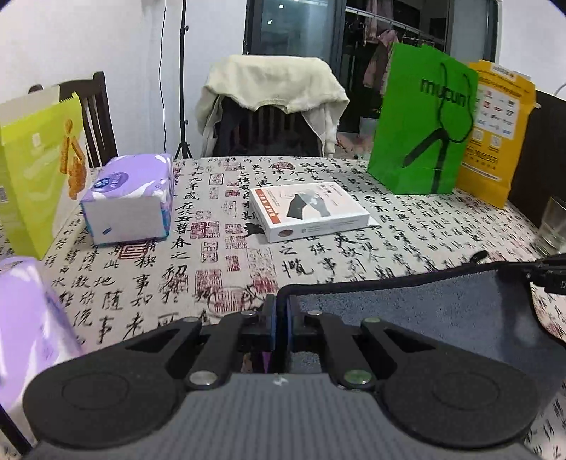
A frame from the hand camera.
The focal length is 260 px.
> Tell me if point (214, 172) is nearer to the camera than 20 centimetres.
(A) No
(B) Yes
A
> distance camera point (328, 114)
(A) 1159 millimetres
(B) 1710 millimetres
A
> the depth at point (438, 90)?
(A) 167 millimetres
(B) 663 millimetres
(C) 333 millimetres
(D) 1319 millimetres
C
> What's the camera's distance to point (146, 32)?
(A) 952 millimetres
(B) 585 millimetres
A
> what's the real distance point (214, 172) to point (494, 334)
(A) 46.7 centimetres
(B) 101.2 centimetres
A
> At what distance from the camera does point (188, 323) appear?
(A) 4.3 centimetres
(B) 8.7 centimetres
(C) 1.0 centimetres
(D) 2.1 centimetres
B
